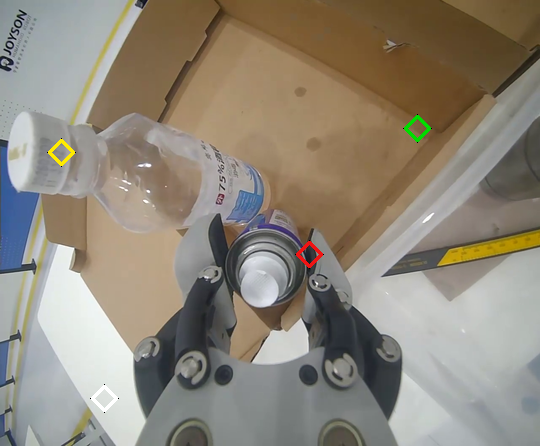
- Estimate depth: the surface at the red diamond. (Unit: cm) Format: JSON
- {"result_cm": 12.0}
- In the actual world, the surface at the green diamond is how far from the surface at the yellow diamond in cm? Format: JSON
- {"result_cm": 24.2}
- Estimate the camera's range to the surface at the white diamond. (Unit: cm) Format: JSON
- {"result_cm": 37.0}
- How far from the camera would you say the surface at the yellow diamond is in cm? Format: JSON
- {"result_cm": 6.8}
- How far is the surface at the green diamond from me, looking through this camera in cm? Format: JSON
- {"result_cm": 17.2}
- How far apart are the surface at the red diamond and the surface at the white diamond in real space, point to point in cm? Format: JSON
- {"result_cm": 53.8}
